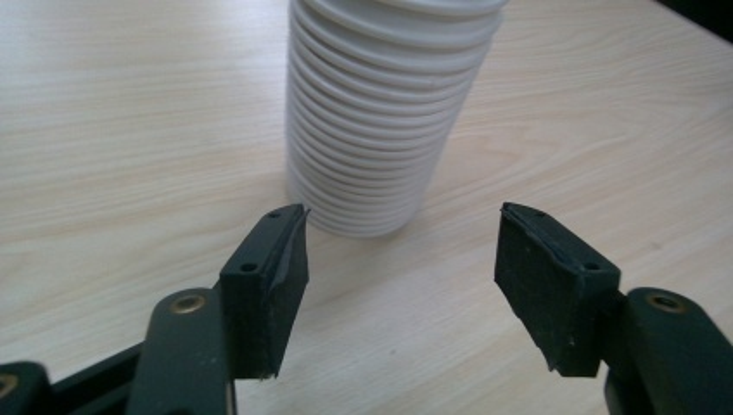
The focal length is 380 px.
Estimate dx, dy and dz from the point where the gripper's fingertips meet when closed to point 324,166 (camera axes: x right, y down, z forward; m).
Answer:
(-0.027, -0.022, 0.035)

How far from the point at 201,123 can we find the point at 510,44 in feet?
0.96

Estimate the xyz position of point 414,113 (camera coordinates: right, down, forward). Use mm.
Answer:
(17, -32, 127)

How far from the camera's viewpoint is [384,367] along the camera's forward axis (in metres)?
0.15

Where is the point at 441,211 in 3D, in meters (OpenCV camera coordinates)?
(0.042, 0.003, 0.204)

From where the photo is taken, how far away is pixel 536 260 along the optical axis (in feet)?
0.28

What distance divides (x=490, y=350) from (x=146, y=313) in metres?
0.14

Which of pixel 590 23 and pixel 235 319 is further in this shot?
pixel 590 23

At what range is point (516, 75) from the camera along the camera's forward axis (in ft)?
1.04

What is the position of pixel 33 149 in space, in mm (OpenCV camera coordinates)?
(-157, -27, 176)

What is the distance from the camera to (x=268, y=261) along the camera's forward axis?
0.08 m

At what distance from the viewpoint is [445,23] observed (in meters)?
0.10

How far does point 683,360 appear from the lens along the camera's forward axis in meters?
0.05

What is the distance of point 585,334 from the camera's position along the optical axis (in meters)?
0.07

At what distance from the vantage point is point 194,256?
159 millimetres

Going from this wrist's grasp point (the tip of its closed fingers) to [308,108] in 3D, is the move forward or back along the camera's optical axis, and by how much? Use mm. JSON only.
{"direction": "forward", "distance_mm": 19}

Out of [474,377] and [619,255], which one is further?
[619,255]

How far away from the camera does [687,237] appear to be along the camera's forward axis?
233mm

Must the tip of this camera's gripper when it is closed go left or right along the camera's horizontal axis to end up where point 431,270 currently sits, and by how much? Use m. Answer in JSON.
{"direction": "right", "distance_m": 0.021}

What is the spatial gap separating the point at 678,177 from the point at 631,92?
0.11 m

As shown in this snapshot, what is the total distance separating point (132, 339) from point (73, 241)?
52 mm

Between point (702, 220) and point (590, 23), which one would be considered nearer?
point (702, 220)

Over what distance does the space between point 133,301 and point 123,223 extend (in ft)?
0.13

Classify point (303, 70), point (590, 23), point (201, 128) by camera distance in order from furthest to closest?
point (590, 23) → point (201, 128) → point (303, 70)

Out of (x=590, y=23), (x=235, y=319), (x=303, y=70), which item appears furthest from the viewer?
(x=590, y=23)

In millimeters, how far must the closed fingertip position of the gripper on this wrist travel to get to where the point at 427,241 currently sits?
81

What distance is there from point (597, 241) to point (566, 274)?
0.17 metres
